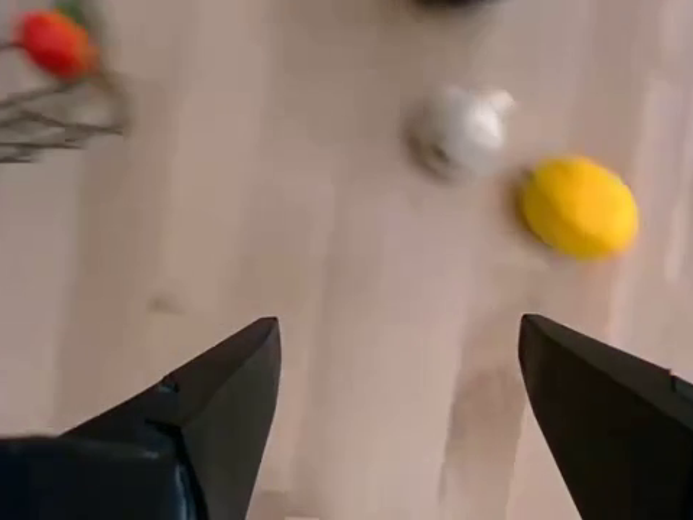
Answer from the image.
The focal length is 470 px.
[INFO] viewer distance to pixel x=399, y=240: 28.2 cm
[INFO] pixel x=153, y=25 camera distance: 26.2 cm
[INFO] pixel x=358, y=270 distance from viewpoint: 28.0 cm
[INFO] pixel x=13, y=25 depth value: 25.5 cm
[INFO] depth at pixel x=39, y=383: 26.2 cm
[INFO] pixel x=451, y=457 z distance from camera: 29.1 cm
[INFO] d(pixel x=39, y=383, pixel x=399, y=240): 21.9 cm
